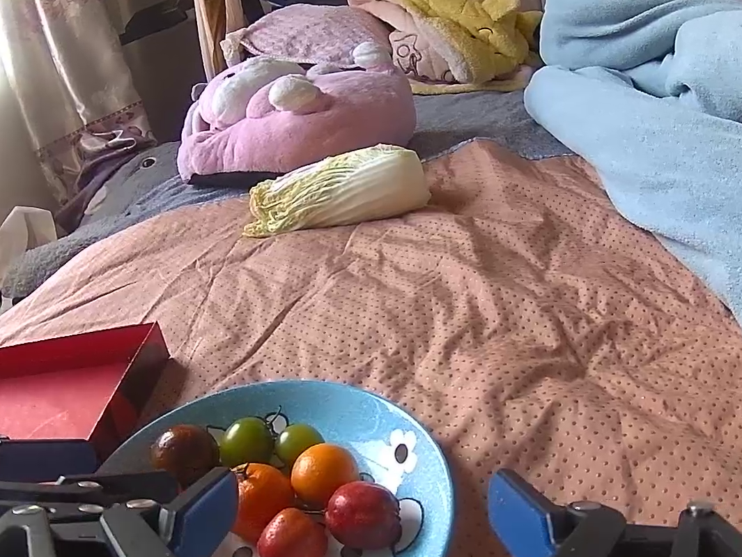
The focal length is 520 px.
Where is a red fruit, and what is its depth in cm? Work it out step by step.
Pixel: (364, 516)
Opposite edges: (324, 515), (399, 515)
Size in the image = 399 − 324 = 75 px
Actual size ≈ 3.5 cm
Depth = focal length × actual size ÷ size in the image = 520 × 3.5 ÷ 75 = 24.3 cm
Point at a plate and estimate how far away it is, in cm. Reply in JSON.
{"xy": [428, 456], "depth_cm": 25.8}
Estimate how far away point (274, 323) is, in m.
0.423
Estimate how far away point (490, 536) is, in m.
0.233
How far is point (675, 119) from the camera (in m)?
0.366
